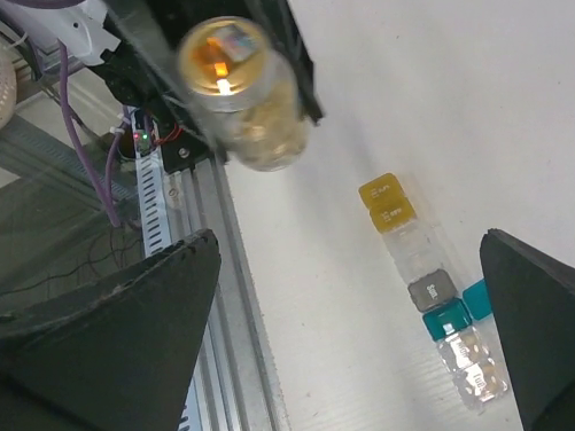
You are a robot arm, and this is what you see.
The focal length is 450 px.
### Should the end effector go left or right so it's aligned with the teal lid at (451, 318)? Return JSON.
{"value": "right"}

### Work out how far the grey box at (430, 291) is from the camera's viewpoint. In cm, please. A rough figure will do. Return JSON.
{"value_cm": 41}

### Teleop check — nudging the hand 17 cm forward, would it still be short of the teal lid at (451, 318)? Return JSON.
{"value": false}

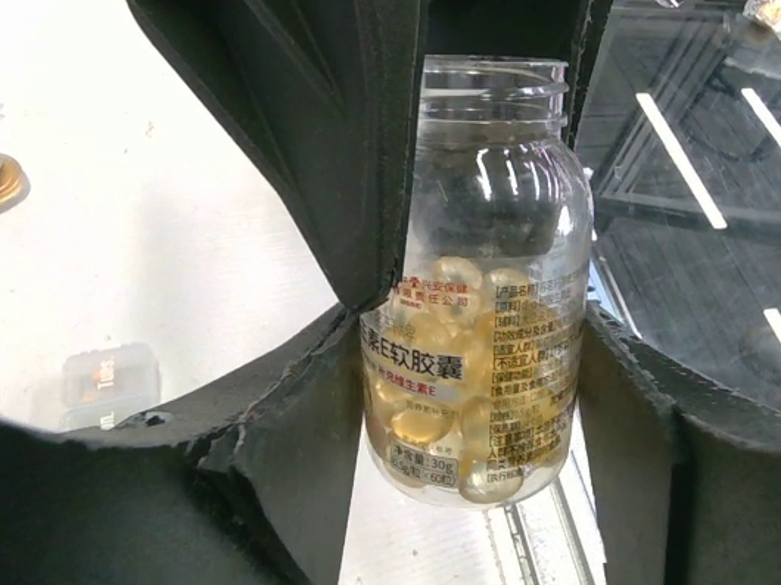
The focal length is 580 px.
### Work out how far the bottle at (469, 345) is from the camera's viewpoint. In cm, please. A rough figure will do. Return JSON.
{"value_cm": 11}

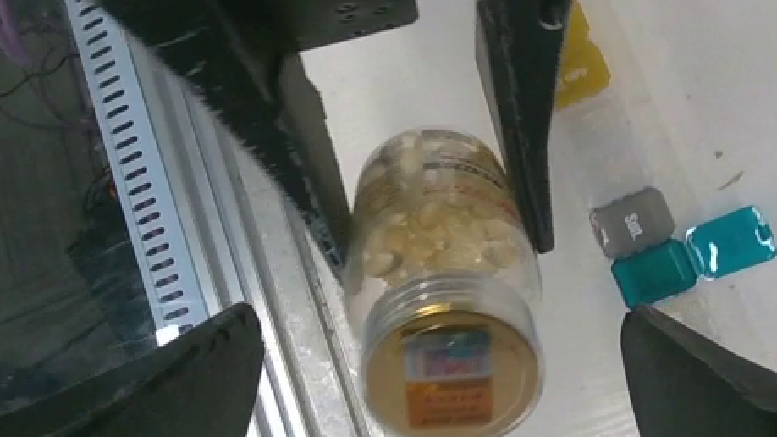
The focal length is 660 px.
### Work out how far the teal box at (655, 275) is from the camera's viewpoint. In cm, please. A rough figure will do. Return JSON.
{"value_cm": 34}

